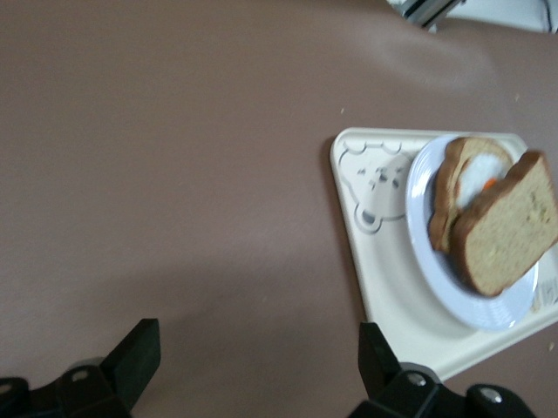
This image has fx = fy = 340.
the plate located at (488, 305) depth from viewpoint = 37.4 cm.
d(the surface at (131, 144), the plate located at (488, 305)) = 39.8 cm.
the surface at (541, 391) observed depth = 41.0 cm.
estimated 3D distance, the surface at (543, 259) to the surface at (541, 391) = 17.7 cm.
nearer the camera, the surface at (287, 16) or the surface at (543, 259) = The surface at (287, 16).
